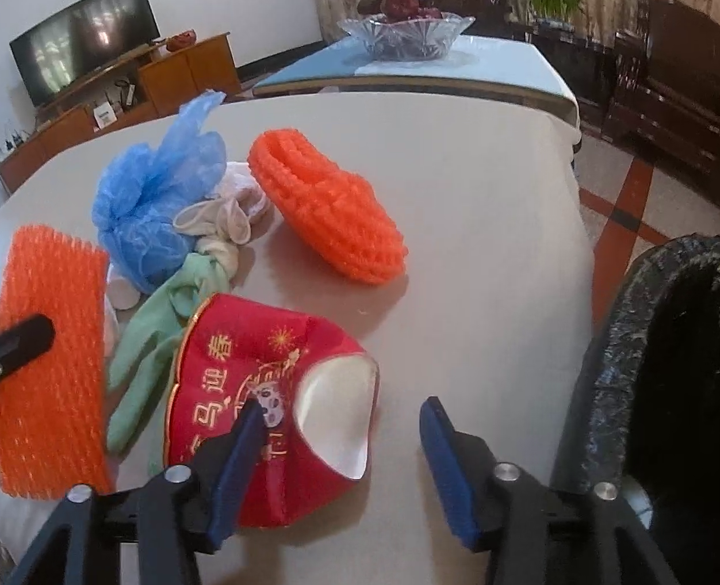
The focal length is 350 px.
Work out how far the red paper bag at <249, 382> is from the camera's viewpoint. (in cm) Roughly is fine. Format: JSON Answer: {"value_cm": 13}
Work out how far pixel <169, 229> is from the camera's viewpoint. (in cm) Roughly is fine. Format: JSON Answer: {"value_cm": 19}
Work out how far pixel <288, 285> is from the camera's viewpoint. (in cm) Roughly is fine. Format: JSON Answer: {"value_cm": 20}
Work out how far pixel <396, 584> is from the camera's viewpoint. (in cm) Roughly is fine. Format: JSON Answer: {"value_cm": 10}
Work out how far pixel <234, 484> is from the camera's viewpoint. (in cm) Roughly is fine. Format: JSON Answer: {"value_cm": 8}
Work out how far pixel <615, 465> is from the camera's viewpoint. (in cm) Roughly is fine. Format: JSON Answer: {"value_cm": 8}
